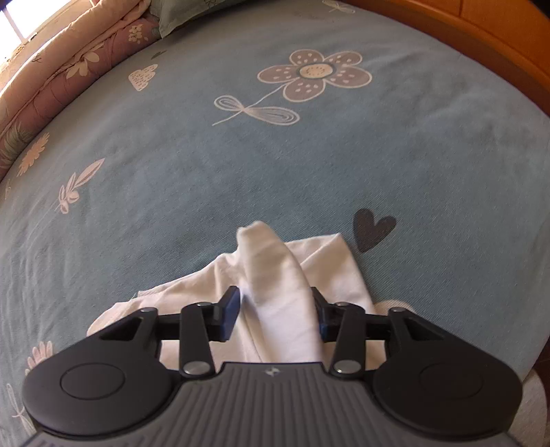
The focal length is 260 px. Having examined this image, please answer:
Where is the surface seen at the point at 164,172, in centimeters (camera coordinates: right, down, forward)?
(-12.6, -7.0, 27.7)

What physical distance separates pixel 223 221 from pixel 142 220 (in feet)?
0.326

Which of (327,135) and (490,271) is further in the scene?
(327,135)

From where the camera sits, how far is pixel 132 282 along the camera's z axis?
225 mm

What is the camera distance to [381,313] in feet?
0.577

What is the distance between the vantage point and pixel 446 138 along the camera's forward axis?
0.732ft

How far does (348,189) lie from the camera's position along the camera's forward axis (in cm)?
22.2

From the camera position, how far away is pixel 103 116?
0.384m

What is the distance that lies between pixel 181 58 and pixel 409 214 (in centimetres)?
50.2

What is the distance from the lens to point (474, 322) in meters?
0.153

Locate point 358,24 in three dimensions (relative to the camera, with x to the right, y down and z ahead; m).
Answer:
(0.174, -0.418, 0.368)

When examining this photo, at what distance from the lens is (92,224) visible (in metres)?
0.272

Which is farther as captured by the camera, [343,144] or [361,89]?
[361,89]

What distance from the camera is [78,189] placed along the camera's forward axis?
30.7cm

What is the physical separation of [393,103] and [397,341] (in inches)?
11.32

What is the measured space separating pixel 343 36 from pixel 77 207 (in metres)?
0.525

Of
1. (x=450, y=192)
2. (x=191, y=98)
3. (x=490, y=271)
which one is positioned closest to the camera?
(x=490, y=271)
